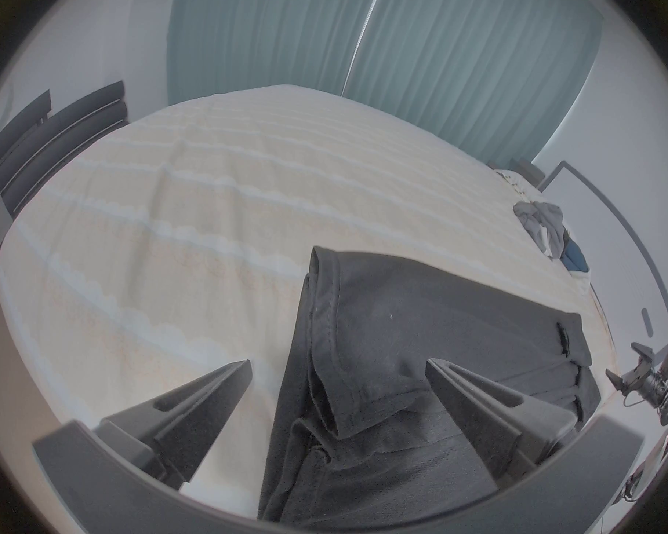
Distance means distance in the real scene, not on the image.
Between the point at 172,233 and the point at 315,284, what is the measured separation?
12.4 centimetres

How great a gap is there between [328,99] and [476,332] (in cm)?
102.7

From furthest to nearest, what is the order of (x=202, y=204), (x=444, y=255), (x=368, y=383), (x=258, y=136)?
(x=258, y=136) → (x=444, y=255) → (x=202, y=204) → (x=368, y=383)

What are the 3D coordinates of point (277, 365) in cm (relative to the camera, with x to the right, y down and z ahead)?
(-3.2, 5.5, 9.7)

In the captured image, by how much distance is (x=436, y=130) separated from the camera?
1150 millimetres

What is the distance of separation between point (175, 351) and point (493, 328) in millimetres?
265

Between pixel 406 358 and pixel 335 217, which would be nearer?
pixel 406 358

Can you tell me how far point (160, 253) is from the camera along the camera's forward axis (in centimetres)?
11.2

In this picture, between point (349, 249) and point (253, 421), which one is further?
point (349, 249)

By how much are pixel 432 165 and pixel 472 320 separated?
0.418 meters

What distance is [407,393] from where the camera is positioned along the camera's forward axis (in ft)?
0.325

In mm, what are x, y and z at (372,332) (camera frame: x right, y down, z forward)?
(25, 43, 120)

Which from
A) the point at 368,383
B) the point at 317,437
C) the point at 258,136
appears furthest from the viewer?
the point at 258,136

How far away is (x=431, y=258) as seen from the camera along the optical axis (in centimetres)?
19.3

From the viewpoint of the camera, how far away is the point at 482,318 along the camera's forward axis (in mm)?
158

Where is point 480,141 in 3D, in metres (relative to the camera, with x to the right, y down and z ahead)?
(1.158, -1.004, 1.105)

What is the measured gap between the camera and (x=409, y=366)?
0.369ft

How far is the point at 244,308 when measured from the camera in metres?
0.110

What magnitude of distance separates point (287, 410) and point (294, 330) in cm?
4.6

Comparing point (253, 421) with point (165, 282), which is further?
point (165, 282)

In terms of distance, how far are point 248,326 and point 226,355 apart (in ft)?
0.069

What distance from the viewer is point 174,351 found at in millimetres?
83

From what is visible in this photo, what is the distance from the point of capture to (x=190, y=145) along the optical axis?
8.06 inches
